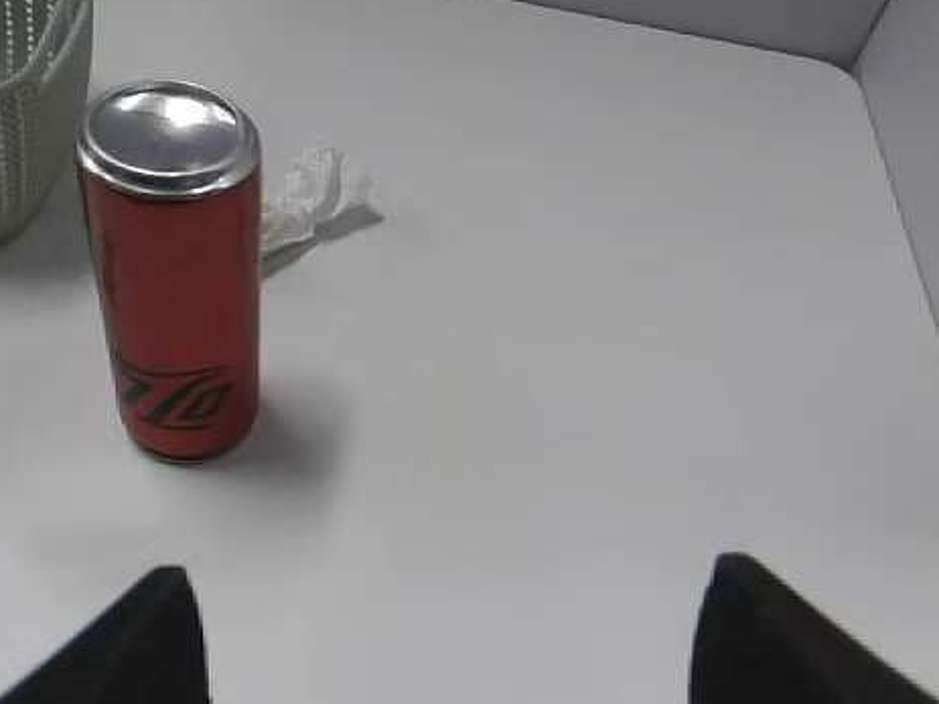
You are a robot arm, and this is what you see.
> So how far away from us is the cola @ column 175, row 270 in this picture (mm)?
313 millimetres
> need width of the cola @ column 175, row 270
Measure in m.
0.052 metres
